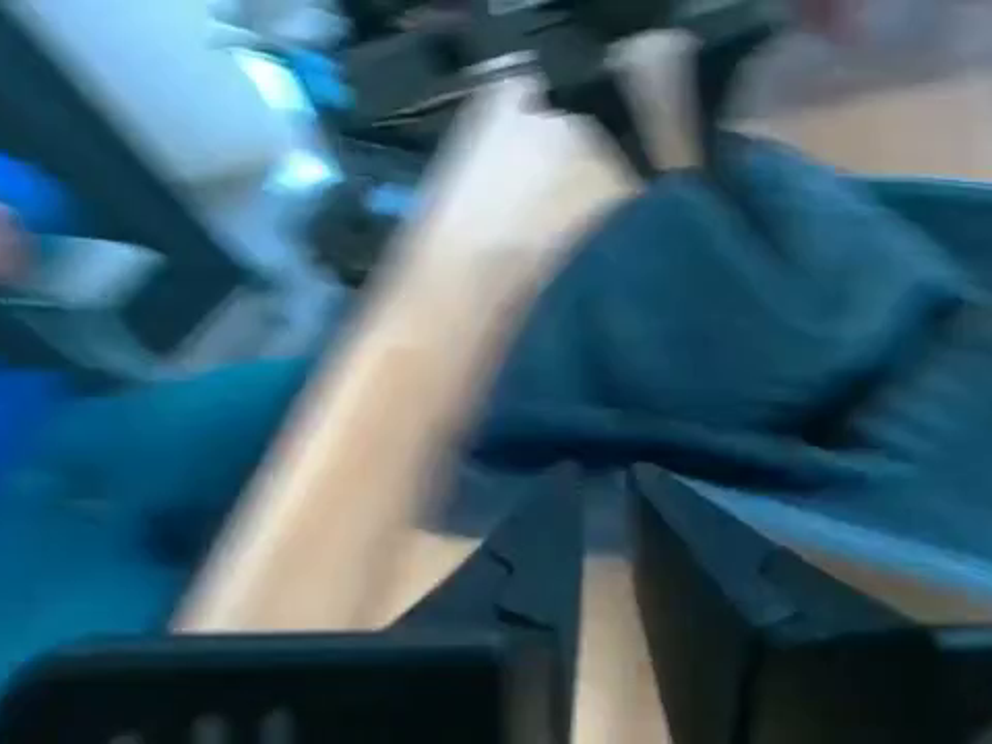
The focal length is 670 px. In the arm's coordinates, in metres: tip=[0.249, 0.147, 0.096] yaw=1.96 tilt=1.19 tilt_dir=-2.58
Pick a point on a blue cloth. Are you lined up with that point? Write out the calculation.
Blue cloth: pixel (809, 354)
Where the gripper would land if it went straight down: (745, 712)
Error right in the picture ≈ 0.044 m
Error up in the picture ≈ 0.074 m
Picture right, in the arm's axes = (cos(yaw), sin(yaw)) = (cos(1.96), sin(1.96)) = (-0.379, 0.925)
Picture up, in the arm's axes = (-sin(yaw), cos(yaw)) = (-0.925, -0.379)
Move = error right · picture right + error up · picture up = 0.044 · (-0.379, 0.925) + 0.074 · (-0.925, -0.379) = (-0.085, 0.013) m
New position = tip + move = (0.249, 0.147) + (-0.085, 0.013) = (0.164, 0.160) m
Length of the move = √((-0.085)² + 0.013²) = 0.086 m
Lined up (within 0.02 m)? 0.086 ≥ 0.02, so no
